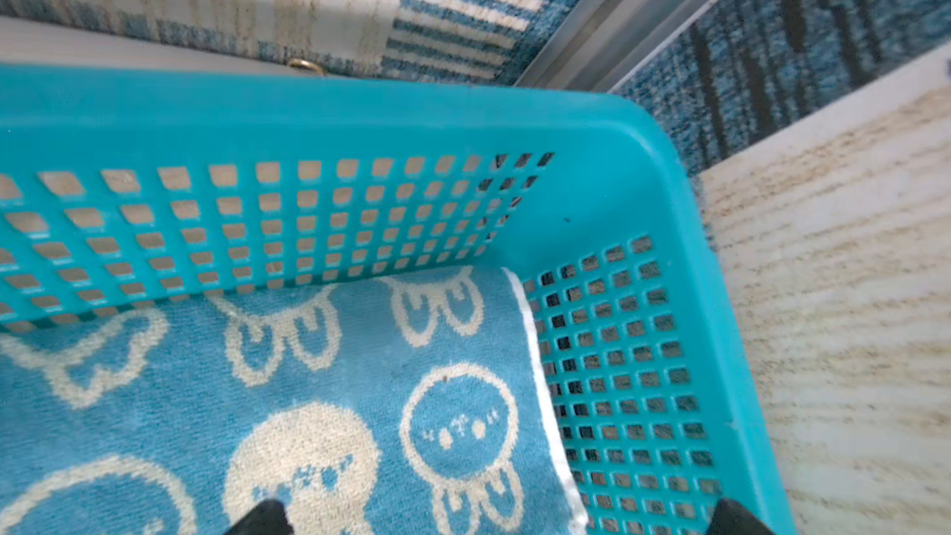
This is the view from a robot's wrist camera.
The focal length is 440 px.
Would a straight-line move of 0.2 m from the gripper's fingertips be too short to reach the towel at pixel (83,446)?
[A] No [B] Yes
A
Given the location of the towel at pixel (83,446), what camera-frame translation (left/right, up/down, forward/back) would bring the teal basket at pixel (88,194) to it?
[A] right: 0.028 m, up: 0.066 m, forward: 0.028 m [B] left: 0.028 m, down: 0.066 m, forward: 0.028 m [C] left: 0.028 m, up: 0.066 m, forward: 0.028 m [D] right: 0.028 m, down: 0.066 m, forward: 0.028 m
B
